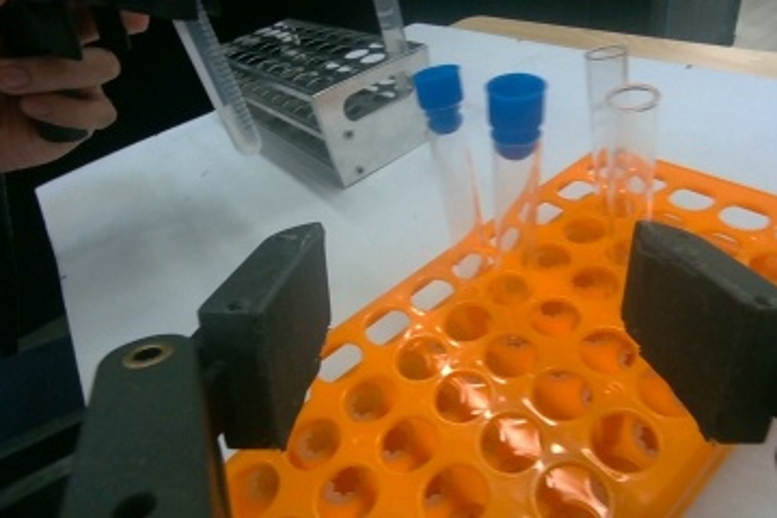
Prompt: Compared to the blue-capped tube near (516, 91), which way vertically is the orange rack near (499, 413) in the image, down or up?
Options: down | up
Response: down

Prompt: For moving the orange rack near (499, 413) to the blue cap near (439, 93), state the direction in the image: up or down.
Options: down | up
Response: up

Prompt: Is the blue cap near (439, 93) over 3 cm wide?
Options: Yes | No
Response: No

